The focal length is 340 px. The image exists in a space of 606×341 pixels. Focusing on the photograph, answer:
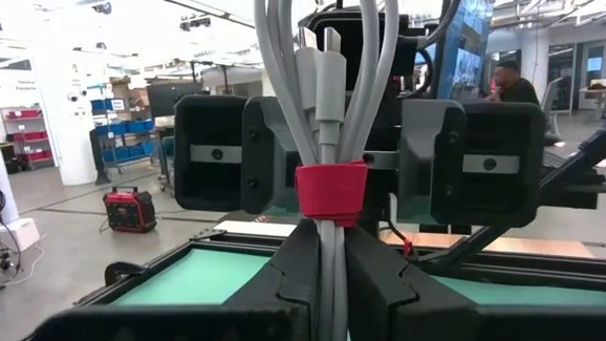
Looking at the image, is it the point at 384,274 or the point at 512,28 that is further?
the point at 512,28

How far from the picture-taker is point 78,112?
540.5cm

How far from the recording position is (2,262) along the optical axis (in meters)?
2.948

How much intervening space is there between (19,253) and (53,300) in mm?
1133

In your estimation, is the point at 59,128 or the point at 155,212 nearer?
the point at 155,212

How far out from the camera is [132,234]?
11.850 feet

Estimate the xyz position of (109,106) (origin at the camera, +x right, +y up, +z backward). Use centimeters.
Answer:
(-322.6, 106.3, -558.6)

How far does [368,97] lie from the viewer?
10.3 cm

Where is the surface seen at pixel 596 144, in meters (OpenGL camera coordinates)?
(0.382, 0.034, -0.445)

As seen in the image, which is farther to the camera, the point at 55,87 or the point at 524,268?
the point at 55,87

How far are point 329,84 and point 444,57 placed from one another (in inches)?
29.59

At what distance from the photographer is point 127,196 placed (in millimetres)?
3584

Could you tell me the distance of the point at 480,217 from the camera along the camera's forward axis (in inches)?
6.29

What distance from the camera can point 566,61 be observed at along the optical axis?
4.691 metres

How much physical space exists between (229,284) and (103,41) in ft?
20.090

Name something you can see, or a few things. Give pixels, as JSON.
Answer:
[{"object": "white cable", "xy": [320, 99]}]

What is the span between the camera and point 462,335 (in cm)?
3.8

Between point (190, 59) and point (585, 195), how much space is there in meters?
5.862
